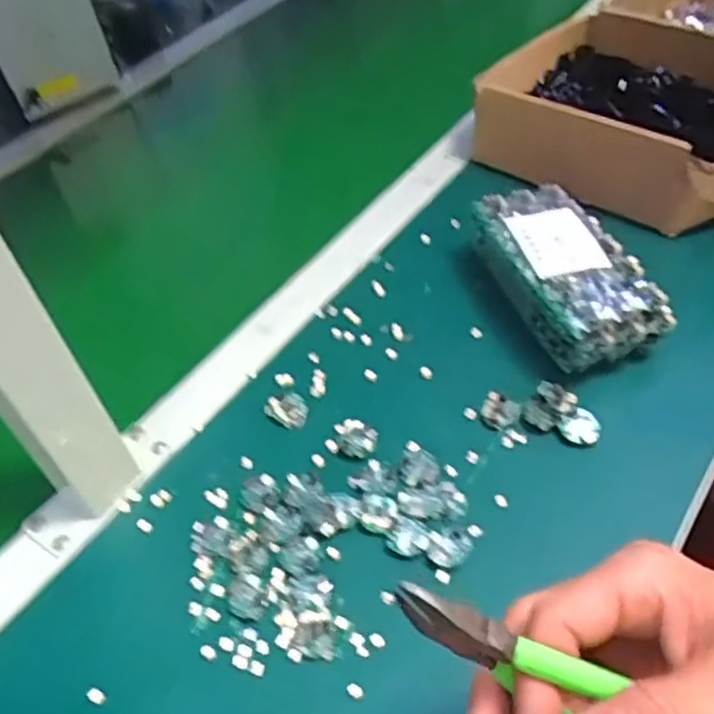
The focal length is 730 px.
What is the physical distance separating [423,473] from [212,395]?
6.54 inches

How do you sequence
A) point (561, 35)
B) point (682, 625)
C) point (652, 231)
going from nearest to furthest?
1. point (682, 625)
2. point (652, 231)
3. point (561, 35)

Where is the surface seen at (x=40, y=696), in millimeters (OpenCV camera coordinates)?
(-168, 180, 383)

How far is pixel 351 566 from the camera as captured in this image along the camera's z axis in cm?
41.6

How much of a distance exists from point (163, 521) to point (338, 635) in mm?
136

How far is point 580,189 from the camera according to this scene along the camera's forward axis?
24.06 inches

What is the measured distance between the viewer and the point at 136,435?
50.2 cm

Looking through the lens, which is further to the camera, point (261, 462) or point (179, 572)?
point (261, 462)

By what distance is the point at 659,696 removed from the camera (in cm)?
23.3

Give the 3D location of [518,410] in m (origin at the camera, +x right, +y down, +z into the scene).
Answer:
(0.104, 0.035, 0.469)

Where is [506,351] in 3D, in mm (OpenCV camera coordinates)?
(104, -4, 507)

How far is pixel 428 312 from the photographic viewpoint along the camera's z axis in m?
0.55

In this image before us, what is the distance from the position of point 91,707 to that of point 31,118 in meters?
0.68

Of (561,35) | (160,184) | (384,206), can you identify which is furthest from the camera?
(160,184)

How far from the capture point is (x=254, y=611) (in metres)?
0.40

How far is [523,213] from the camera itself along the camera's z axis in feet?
1.75

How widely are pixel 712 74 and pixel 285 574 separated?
22.98 inches

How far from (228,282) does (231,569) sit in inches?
35.24

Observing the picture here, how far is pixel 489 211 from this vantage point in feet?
1.79

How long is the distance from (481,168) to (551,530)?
0.36m

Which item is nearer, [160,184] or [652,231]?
[652,231]

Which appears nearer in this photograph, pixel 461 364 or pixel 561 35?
pixel 461 364

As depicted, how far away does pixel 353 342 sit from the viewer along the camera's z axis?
53.5 centimetres
